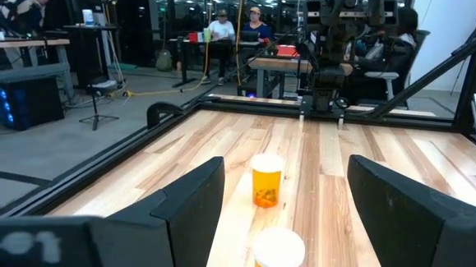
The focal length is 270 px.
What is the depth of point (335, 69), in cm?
68.9
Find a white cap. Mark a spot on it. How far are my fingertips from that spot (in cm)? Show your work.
Where the fingertips would meet: at (289, 168), depth: about 11.0 cm
White cap: at (278, 246), depth: about 23.0 cm
Forward = object depth - fingertip depth = 23.0 - 11.0 = 12.0 cm
Right of the fingertips: about 0.1 cm
Down from the fingertips: about 8.9 cm
Straight-line distance = sqrt(forward^2 + right^2 + down^2) = sqrt(12.0^2 + 0.1^2 + 8.9^2) = 14.9 cm
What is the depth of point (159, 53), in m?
4.343
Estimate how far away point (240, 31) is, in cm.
363.8
